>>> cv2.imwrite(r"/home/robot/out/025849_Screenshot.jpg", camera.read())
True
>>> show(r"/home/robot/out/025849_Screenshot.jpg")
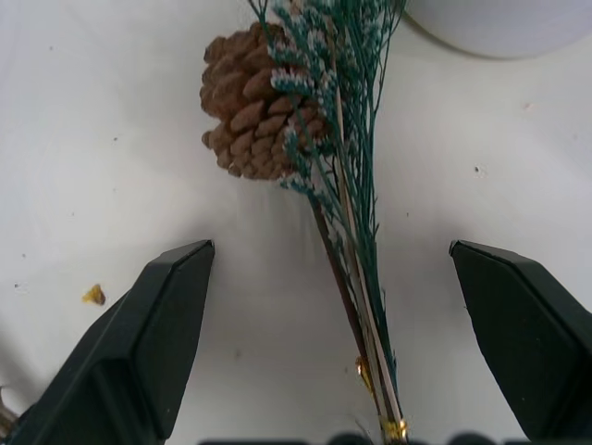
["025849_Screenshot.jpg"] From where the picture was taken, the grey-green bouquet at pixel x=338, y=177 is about 93 millimeters away.
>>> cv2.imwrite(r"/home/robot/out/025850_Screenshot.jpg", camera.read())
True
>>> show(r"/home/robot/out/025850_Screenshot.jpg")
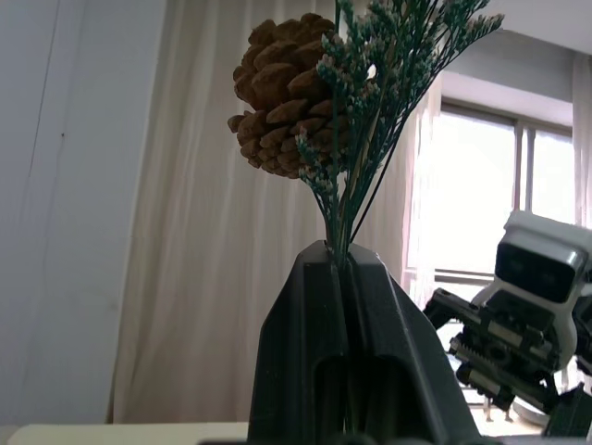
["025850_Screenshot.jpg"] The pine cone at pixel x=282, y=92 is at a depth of 97 millimeters.
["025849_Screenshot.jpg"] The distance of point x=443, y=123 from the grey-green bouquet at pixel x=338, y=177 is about 46 millimeters.
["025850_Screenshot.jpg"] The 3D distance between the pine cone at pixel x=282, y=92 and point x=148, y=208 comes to 1090 millimeters.
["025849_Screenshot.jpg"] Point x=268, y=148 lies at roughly 91 millimeters from the camera.
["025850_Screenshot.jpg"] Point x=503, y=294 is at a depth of 203 millimeters.
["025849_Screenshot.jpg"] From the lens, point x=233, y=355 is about 100 millimeters away.
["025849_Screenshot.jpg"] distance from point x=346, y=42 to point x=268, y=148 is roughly 33 millimeters
